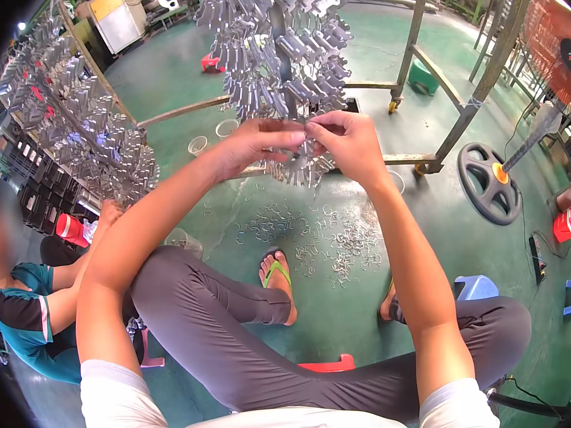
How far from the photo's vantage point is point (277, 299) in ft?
1.87

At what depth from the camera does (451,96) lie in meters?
0.48

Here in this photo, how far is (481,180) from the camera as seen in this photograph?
0.77 m

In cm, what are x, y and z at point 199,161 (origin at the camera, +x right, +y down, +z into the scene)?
(-11.7, -7.0, 27.7)

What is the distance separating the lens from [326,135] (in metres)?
0.28

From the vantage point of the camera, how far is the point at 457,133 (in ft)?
1.73

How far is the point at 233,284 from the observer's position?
44.9 cm

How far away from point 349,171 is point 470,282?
68.9 cm

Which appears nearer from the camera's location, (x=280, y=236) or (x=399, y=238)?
(x=399, y=238)

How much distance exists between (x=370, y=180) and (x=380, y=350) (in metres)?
0.65

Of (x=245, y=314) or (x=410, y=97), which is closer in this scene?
(x=245, y=314)

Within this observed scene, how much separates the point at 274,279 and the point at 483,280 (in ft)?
2.40

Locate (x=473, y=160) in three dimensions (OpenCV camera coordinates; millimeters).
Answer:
(980, -283, 809)

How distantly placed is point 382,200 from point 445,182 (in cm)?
82.1

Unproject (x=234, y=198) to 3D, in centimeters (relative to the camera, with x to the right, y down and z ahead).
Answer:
(-21.0, -6.3, 89.3)

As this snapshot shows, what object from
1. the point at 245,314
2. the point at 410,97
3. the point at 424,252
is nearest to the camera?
the point at 424,252

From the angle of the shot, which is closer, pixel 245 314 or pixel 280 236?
pixel 245 314

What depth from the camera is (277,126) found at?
13.43 inches

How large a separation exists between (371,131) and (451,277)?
0.74 m

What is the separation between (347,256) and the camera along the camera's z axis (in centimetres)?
74.5

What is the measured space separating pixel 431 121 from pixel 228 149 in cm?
116.6

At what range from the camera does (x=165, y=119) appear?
99.4 centimetres

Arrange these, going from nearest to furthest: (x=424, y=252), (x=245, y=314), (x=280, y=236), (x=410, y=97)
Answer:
(x=424, y=252) → (x=245, y=314) → (x=280, y=236) → (x=410, y=97)
